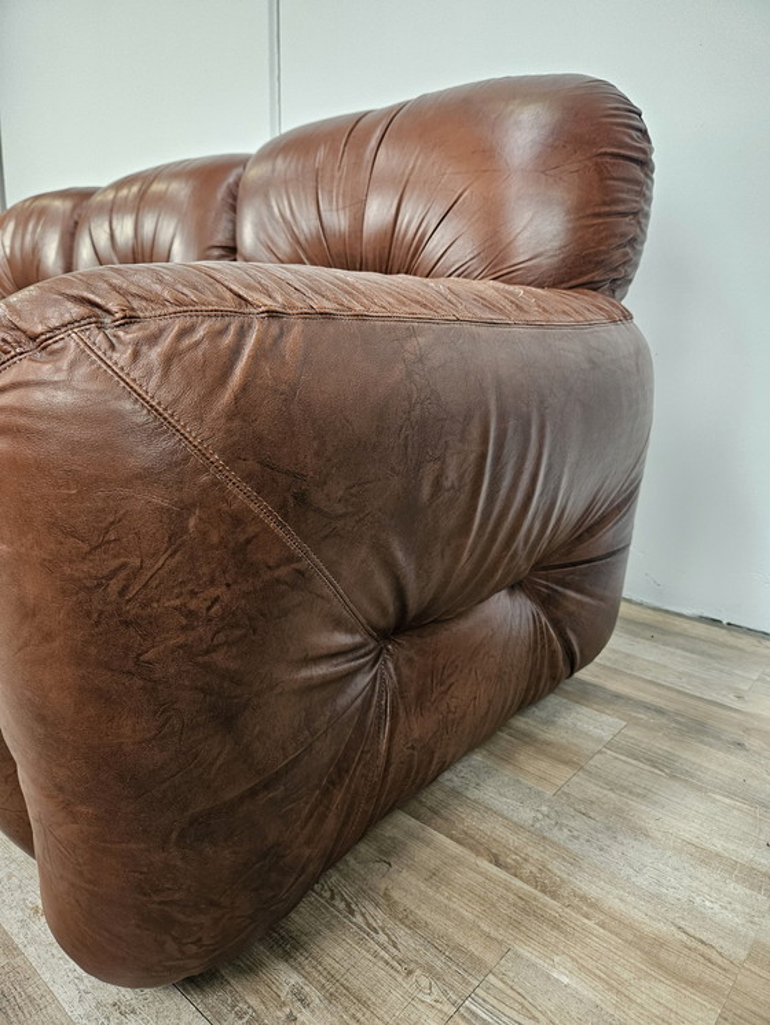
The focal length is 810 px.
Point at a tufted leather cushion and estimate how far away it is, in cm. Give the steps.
Position in the image: (461, 187)
Endpoints: (242, 199), (651, 179)
Apparent span = sqrt((651 - 242)^2 + (199 - 179)^2) = 409 px
True span: about 60.0 cm
Distance from the camera = focal length * true span / apparent span = 810 * 60.0 / 409 = 118.8 cm
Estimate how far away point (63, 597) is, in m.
0.609
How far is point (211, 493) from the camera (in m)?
0.618
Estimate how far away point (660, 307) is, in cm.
162.6
